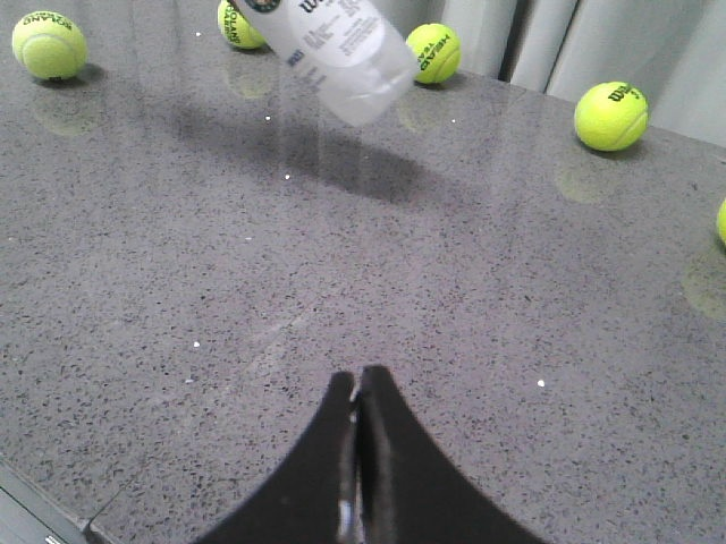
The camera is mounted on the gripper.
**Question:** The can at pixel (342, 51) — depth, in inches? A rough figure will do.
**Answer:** 15

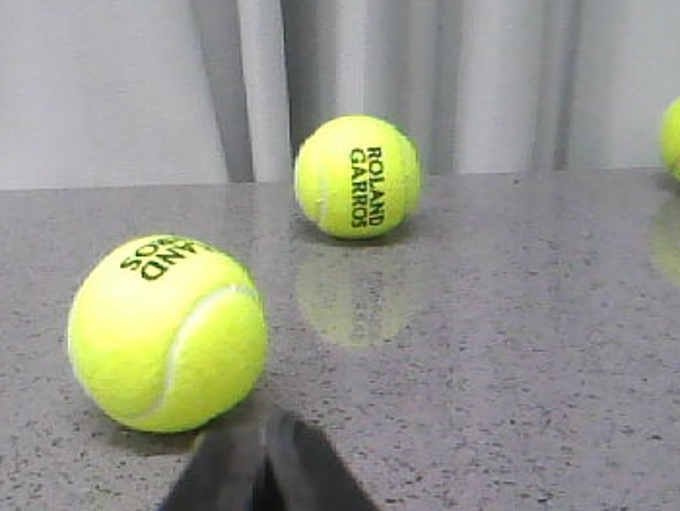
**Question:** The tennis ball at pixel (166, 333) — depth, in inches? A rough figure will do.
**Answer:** 12

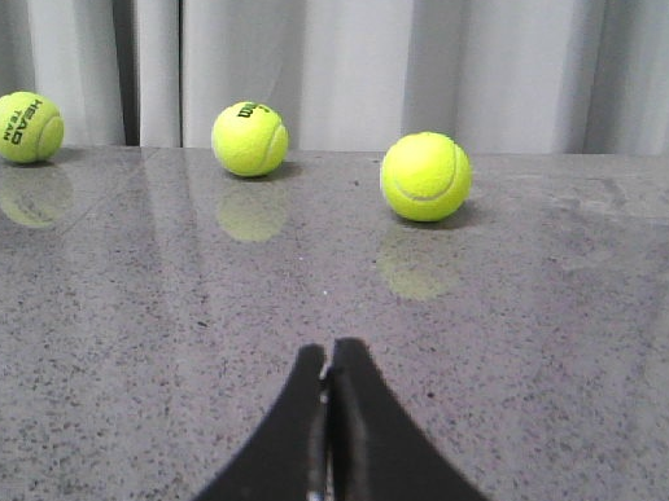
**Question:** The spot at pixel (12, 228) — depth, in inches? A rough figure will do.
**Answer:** 18

